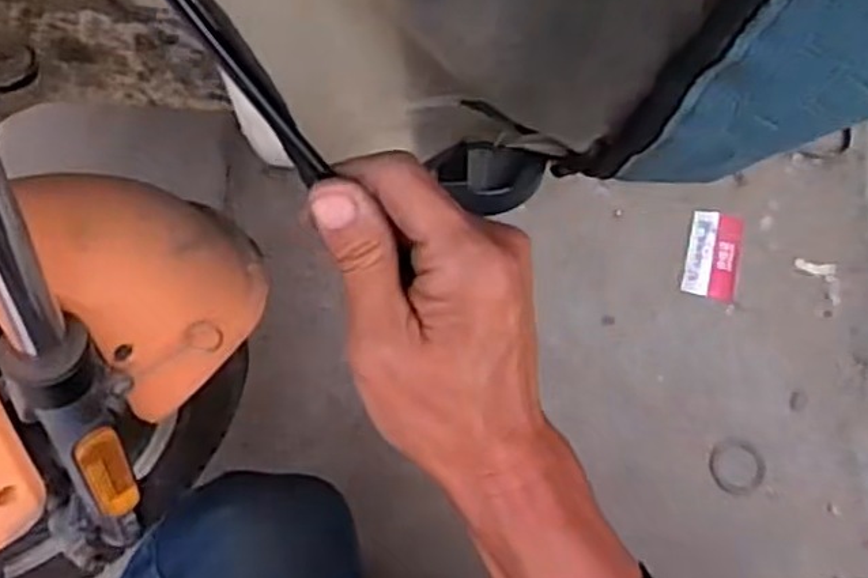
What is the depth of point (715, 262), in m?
0.908
